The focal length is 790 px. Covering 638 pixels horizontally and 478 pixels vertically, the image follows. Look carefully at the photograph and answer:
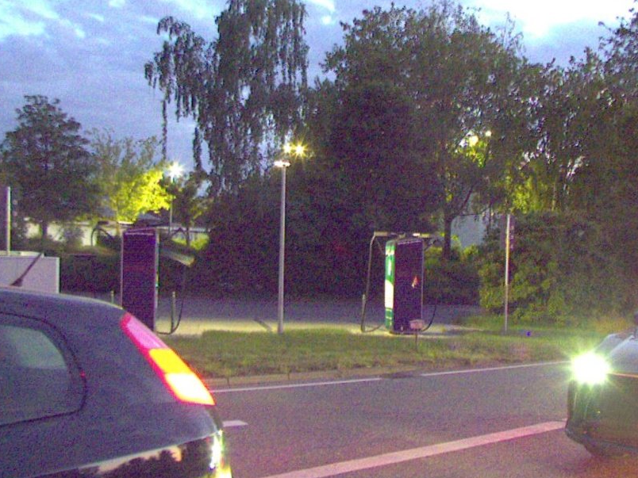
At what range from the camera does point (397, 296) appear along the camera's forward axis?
18542mm

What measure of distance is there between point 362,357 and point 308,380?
6.82 feet

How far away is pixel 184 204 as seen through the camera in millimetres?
56164

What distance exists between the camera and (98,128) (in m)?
70.9

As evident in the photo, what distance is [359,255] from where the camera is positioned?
36.5m

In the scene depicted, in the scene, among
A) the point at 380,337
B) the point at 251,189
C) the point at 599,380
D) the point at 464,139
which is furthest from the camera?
the point at 464,139

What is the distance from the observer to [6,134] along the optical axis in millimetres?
46311

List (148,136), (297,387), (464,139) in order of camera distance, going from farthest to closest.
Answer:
(148,136), (464,139), (297,387)

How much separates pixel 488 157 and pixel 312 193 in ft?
44.2

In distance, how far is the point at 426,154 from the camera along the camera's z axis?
40.0 metres

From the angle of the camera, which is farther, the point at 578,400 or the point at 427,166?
the point at 427,166

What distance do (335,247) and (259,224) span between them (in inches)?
143

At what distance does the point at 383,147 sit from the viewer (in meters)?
37.4

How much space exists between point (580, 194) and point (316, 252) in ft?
96.2

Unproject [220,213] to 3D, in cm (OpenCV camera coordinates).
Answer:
(-433, -105, 3467)

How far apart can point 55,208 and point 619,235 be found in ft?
100

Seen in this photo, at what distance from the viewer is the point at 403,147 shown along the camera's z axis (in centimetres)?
3702

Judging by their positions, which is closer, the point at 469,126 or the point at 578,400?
the point at 578,400

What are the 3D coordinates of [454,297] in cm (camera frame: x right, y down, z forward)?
(673, 282, 3931)

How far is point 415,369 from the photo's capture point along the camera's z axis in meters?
12.9

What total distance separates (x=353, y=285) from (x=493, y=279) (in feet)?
43.1

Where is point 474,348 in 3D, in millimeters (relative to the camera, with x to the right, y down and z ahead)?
(3133, 2142, 15961)

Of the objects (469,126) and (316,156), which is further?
(469,126)
